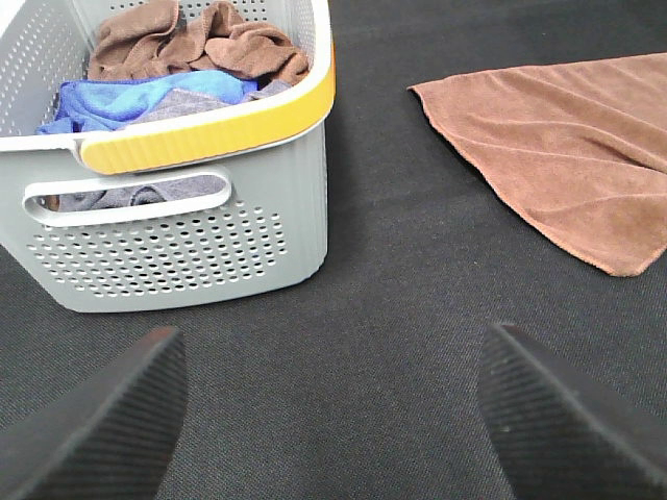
Quick one: depth of point 424,65?
Options: 620 millimeters | 927 millimeters
Answer: 620 millimeters
what is distance of point 188,58 to the camera
Options: 295 millimeters | 542 millimeters | 161 millimeters | 997 millimeters
Answer: 542 millimeters
From the camera, how far is point 366,450?
Options: 72 millimeters | 337 millimeters | 201 millimeters | 120 millimeters
Answer: 337 millimeters
Can you tell how far point 239,263 is from the camera?
Options: 373 millimeters | 186 millimeters | 748 millimeters
Answer: 373 millimeters
Tell me the distance between the camera and point 262,111.
Options: 84 millimeters | 151 millimeters | 272 millimeters | 47 millimeters
Answer: 272 millimeters
Find the distance between point 103,109 and point 262,111.
Options: 143 millimeters | 57 millimeters | 91 millimeters | 226 millimeters
Answer: 226 millimeters
